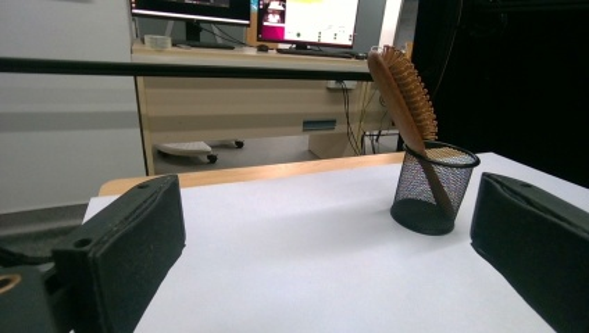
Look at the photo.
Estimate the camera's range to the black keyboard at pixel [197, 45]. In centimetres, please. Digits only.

151

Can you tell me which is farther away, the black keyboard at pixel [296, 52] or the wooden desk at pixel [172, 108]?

black keyboard

